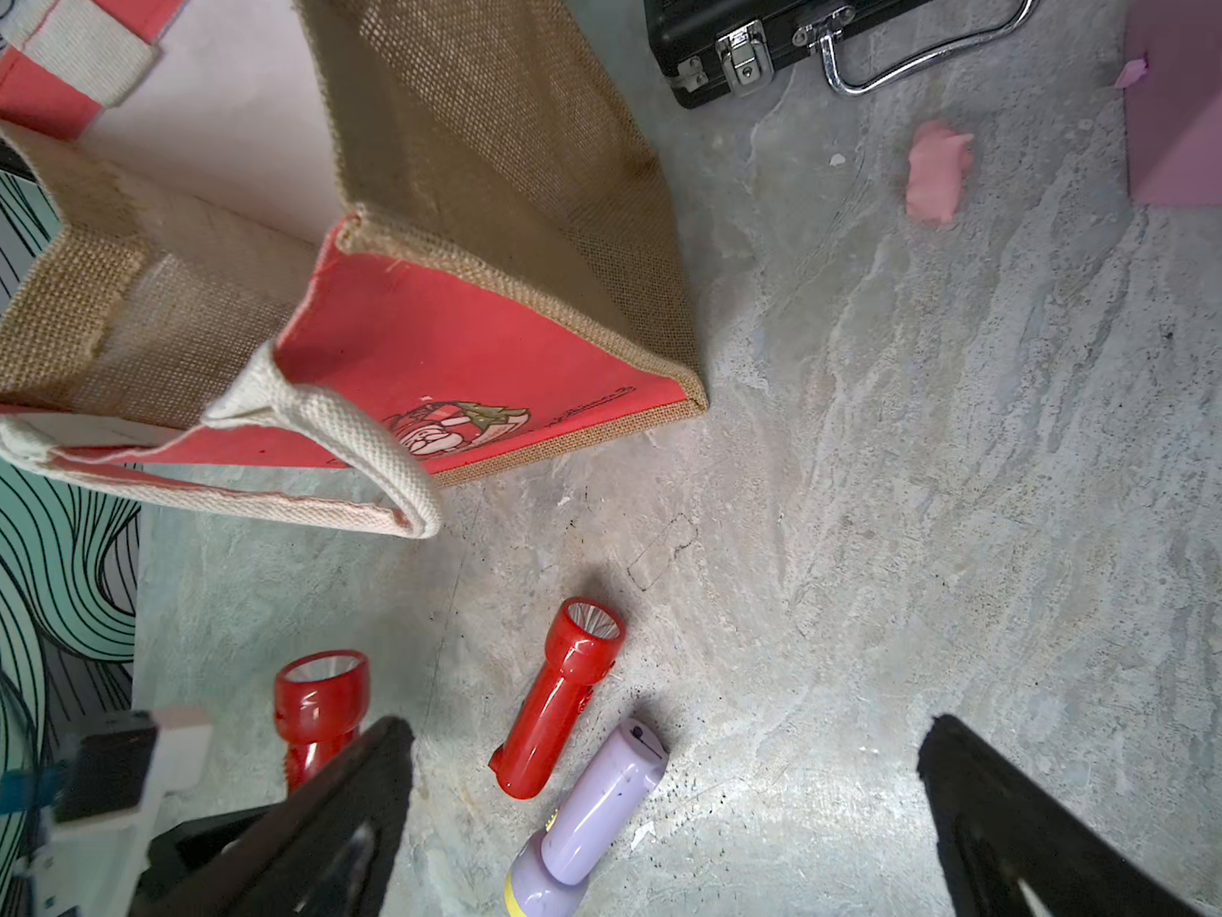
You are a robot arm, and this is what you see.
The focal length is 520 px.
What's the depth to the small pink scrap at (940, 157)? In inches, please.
Approximately 10.6 in.
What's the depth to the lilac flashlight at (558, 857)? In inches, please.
Approximately 11.8 in.
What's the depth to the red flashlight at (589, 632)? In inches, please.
Approximately 12.0 in.
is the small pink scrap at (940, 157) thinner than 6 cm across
Yes.
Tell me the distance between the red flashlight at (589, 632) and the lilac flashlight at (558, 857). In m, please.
Approximately 0.122 m.
